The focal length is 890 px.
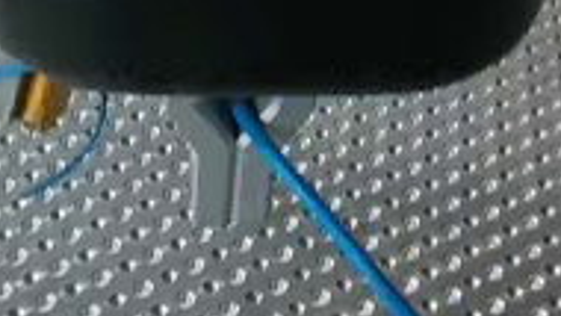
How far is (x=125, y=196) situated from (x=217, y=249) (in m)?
0.05

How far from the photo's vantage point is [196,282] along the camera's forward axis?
0.41 m

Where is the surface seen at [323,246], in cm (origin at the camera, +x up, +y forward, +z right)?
(-4.3, 44.2, 2.1)

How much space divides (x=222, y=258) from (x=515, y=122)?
205 millimetres

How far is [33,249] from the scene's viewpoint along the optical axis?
0.41 meters

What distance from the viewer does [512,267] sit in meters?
0.46

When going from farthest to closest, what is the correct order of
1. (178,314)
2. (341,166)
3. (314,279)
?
(341,166) → (314,279) → (178,314)

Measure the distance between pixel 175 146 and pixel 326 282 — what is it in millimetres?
108

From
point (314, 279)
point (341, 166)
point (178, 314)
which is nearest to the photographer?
point (178, 314)

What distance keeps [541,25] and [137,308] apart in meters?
0.35

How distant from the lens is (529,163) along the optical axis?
1.687 ft

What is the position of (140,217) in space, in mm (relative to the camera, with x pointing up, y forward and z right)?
(-29, 432, -68)

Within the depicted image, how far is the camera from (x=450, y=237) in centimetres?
47.0

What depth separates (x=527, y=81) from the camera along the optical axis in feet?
1.86

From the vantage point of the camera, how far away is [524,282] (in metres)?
0.45

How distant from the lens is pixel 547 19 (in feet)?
2.03

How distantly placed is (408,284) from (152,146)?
146 millimetres

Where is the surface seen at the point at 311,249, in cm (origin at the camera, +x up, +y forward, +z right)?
(-4.4, 44.0, 1.5)

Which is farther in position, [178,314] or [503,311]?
[503,311]

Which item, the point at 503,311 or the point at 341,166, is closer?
the point at 503,311

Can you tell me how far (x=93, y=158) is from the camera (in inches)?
17.79

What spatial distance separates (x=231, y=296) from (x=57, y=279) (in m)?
0.08
